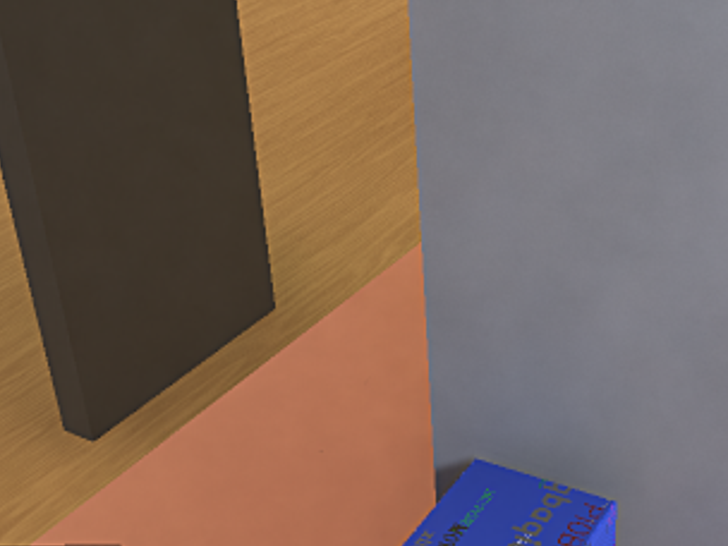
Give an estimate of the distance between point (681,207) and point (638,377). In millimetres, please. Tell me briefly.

Roughly 77 mm in a straight line.

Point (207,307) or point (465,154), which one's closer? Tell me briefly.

That's point (465,154).

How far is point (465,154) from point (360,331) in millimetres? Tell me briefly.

They're about 464 mm apart.

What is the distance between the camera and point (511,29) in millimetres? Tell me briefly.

Maybe 450 mm.

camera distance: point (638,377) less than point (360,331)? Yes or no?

Yes

